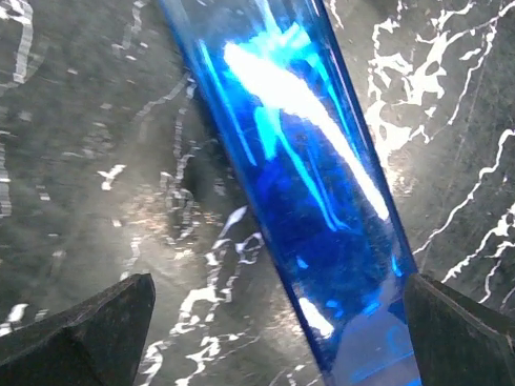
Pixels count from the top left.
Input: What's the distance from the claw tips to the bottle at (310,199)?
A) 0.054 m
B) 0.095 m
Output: A
